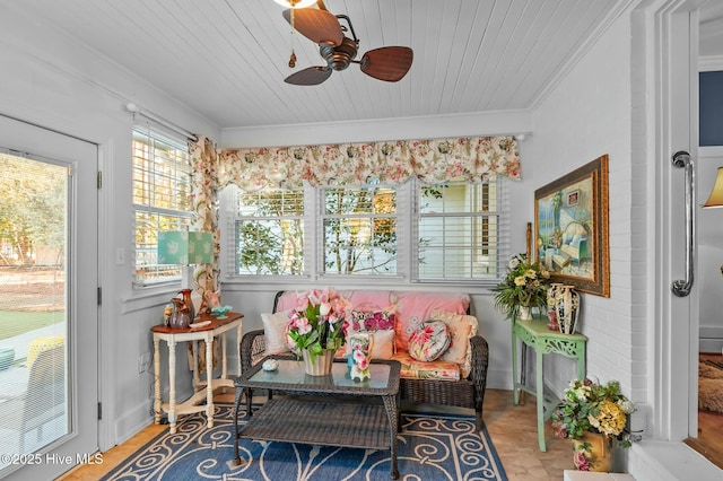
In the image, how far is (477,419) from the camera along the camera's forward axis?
2760 millimetres

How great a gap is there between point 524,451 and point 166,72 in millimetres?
3678

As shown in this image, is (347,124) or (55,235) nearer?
(55,235)

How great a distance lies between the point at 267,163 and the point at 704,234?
161 inches

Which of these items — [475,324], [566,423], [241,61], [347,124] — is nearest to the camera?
[566,423]

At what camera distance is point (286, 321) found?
338 centimetres

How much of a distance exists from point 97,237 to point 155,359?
1.02 m

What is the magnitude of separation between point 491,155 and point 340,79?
5.45 feet

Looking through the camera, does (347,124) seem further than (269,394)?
Yes

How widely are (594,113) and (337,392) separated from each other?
2.39 meters

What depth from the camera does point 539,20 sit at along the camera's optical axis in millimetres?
2133

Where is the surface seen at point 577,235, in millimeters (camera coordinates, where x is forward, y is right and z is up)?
(2547, 1489, 35)

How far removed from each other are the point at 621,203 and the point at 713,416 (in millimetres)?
1530

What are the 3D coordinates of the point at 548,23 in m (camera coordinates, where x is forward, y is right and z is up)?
(2.16, 1.09, 1.27)

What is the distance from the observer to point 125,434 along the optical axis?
2670 millimetres

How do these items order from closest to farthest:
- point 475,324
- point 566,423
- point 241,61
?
point 566,423 < point 241,61 < point 475,324

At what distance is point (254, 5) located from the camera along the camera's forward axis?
6.48 ft

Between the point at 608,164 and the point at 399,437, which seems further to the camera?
the point at 399,437

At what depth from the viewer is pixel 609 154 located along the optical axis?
2.20m

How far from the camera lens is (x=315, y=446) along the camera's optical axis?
2.55m

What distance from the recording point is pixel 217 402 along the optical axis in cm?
327

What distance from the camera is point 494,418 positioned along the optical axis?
296 cm

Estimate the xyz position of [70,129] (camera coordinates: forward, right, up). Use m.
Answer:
(2.28, -1.80, 0.69)
